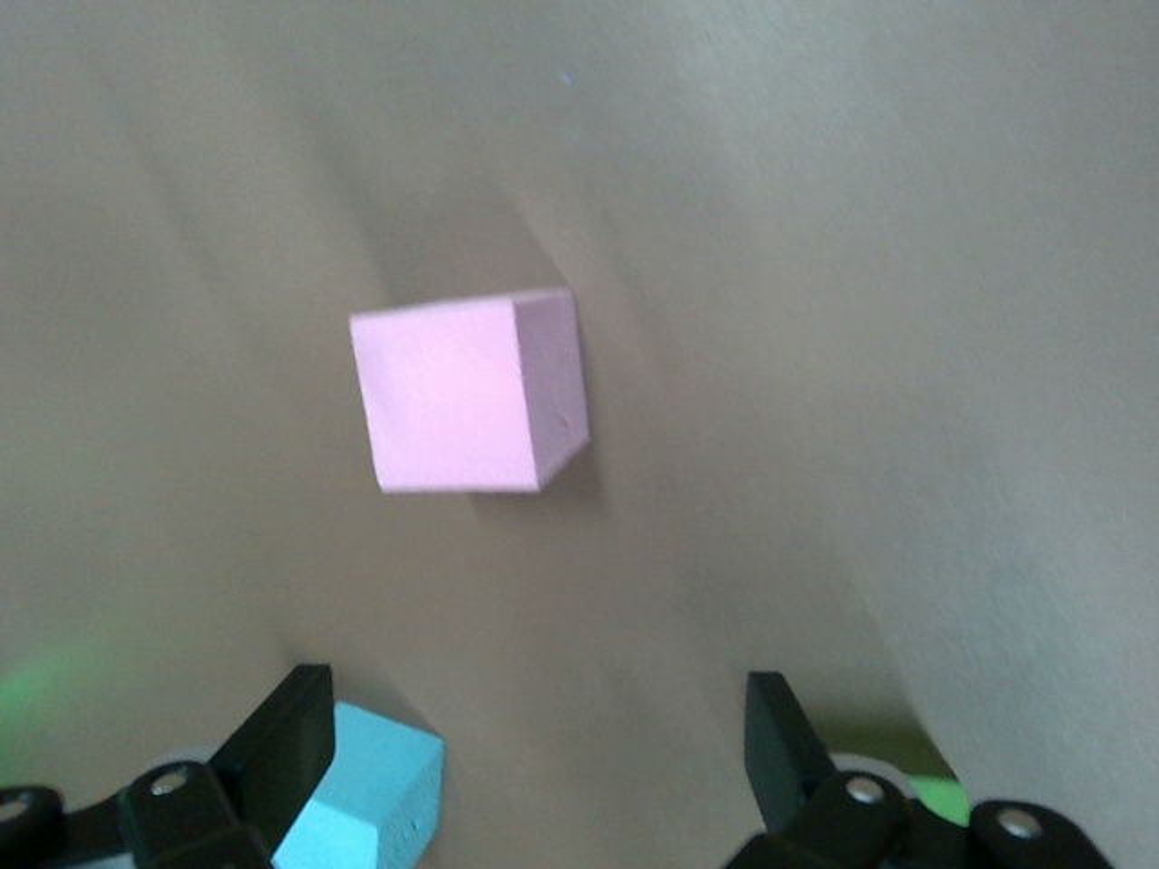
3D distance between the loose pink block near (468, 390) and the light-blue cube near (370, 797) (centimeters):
20
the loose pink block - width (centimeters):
8
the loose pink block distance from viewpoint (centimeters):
23
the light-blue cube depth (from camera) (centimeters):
31
